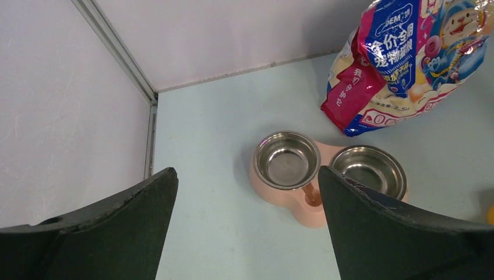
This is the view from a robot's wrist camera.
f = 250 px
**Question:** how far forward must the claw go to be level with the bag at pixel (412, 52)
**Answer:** 30.1 centimeters.

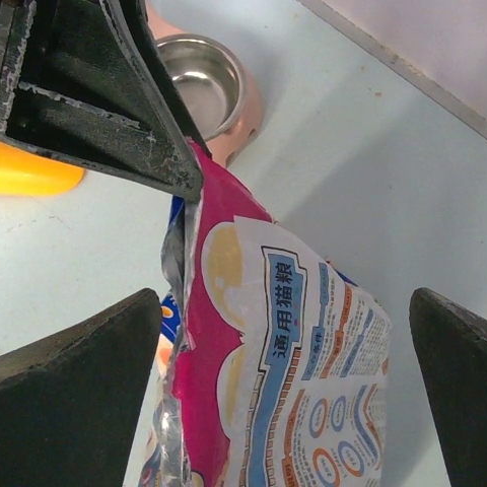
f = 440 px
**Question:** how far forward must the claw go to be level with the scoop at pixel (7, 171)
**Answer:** 26.6 centimeters.

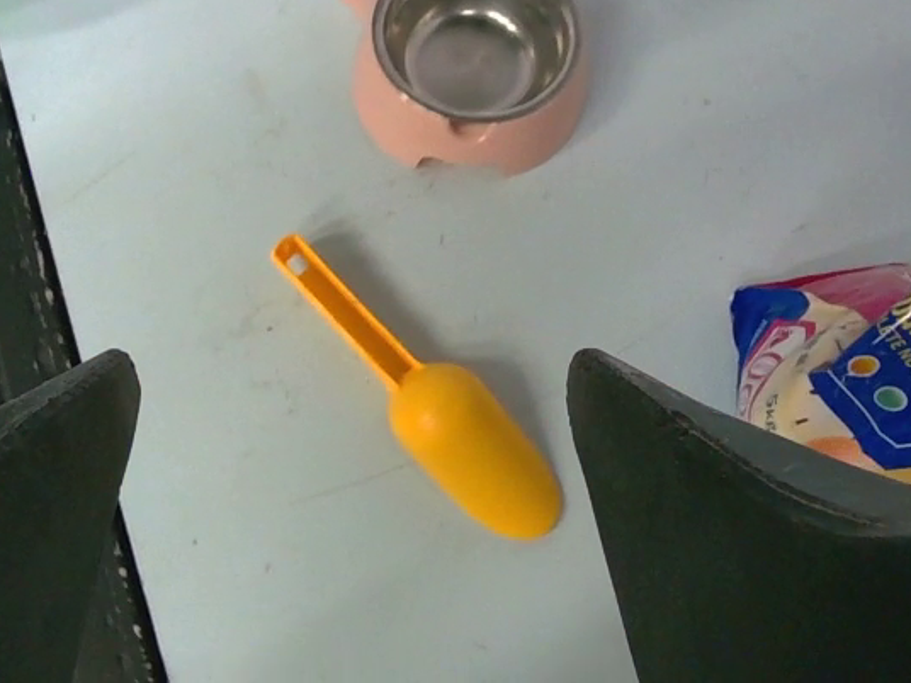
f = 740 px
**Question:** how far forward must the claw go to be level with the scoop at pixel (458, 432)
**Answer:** 11.0 centimeters.

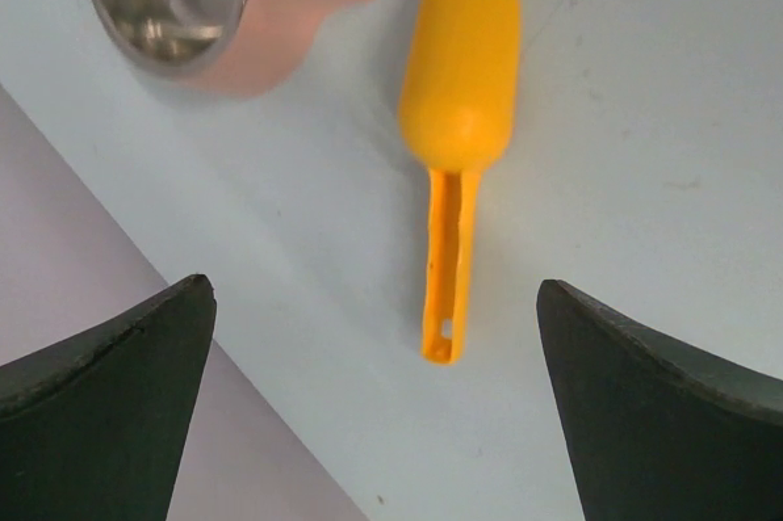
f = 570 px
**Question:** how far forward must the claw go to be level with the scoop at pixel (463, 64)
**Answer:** 14.9 centimeters.

